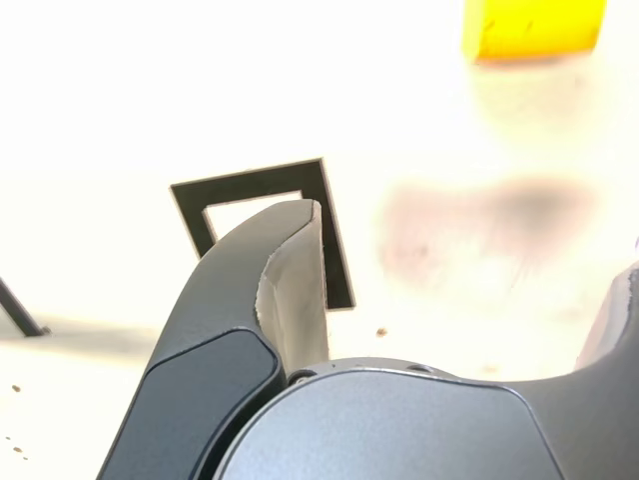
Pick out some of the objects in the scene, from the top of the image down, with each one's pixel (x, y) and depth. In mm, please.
yellow block: [494, 30]; 143 mm
black square frame: [192, 198]; 240 mm

